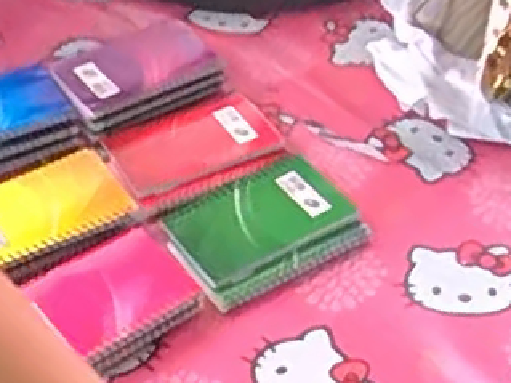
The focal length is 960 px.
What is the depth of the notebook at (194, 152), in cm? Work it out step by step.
Edges: (119, 179), (268, 118)
Real size ≈ 13.3 cm
Apparent size = √((268 − 119)² + (179 − 118)²) = 161 px
Depth = focal length × real size / apparent size = 960 × 13.3 / 161 = 79.3 cm
